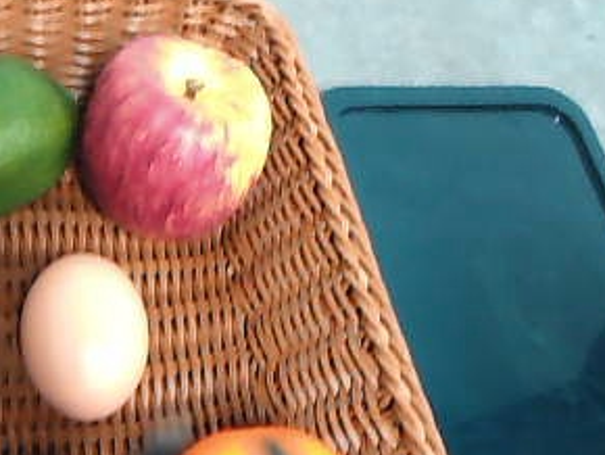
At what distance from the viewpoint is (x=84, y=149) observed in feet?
1.154

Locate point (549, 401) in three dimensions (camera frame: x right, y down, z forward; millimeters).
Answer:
(108, 77, 427)

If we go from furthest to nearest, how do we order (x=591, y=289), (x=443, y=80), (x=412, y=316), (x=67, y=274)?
(x=443, y=80), (x=591, y=289), (x=412, y=316), (x=67, y=274)

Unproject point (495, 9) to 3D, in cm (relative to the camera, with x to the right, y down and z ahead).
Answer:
(11.1, -12.6, 56.3)

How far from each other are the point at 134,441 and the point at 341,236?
0.350 feet

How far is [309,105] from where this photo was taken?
38.2 cm

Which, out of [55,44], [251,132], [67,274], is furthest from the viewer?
[55,44]

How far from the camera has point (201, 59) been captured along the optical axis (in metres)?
0.354

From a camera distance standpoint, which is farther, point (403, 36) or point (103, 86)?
point (403, 36)

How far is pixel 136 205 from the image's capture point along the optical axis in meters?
0.347

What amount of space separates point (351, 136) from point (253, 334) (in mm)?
131

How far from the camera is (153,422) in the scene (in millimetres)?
346

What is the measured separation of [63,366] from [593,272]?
279 millimetres

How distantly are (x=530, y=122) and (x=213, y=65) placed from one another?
223 mm

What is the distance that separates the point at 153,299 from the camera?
0.371 metres

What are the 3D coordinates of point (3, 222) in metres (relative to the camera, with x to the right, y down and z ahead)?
(-0.117, -0.002, 0.362)

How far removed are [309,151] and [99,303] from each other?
0.105 m

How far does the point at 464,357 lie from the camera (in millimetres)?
422

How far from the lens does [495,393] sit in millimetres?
419

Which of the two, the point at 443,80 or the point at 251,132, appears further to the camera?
the point at 443,80

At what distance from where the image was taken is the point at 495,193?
1.577 ft

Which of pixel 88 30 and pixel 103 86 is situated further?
pixel 88 30
